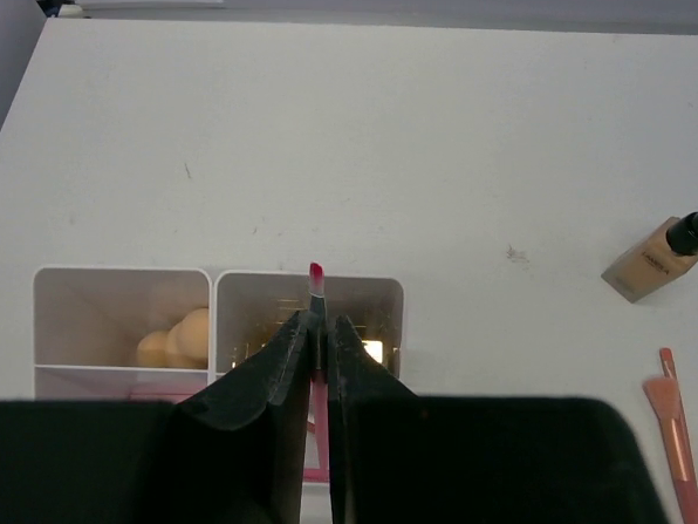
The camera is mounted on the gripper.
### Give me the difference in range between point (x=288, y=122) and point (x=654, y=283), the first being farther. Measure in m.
about 0.104 metres

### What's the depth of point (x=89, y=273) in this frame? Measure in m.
about 0.235 metres

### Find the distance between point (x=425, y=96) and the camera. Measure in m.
about 0.441 metres

